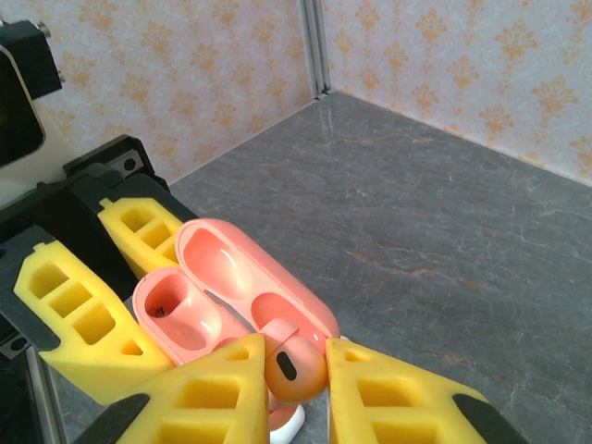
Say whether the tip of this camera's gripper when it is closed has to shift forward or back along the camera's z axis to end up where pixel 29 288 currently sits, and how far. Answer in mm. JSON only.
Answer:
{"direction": "forward", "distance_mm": 22}

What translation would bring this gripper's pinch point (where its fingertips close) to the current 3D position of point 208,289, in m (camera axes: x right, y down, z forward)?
(-0.028, -0.013, 0.017)

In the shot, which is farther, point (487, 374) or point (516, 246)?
point (516, 246)

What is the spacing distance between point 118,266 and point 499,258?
0.439 metres

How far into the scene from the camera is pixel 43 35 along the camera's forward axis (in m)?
0.118

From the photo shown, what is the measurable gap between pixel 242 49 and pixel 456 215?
0.533 m

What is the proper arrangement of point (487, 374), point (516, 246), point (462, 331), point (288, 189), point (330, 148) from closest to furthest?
1. point (487, 374)
2. point (462, 331)
3. point (516, 246)
4. point (288, 189)
5. point (330, 148)

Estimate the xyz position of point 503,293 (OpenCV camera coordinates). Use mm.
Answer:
(237, 87, 416)

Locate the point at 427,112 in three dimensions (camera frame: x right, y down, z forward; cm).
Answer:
(24.6, -20.5, 69.3)

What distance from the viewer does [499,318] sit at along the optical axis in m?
0.396

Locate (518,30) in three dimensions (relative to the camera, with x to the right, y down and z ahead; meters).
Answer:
(0.304, -0.263, 0.498)

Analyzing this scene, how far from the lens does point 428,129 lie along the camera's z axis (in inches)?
26.20

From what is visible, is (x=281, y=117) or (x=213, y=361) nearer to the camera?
(x=213, y=361)

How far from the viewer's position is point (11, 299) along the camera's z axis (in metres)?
0.113

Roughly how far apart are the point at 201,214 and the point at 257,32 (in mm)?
404

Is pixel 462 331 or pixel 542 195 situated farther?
pixel 542 195

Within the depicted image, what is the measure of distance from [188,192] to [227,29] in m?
0.329

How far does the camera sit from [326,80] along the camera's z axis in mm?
875

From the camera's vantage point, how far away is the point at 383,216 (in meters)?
0.532

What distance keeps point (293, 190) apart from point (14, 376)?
442mm

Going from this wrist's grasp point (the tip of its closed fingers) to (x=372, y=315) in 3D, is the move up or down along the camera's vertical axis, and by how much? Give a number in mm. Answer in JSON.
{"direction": "down", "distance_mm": 79}

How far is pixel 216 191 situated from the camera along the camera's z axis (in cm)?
64.7

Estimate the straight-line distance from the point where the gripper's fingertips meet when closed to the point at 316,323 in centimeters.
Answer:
0.9

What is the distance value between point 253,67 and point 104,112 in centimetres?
31.5

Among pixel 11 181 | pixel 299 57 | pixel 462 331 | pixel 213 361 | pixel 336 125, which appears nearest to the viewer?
pixel 213 361

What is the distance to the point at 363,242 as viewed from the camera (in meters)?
0.505

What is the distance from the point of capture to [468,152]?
1.977 feet
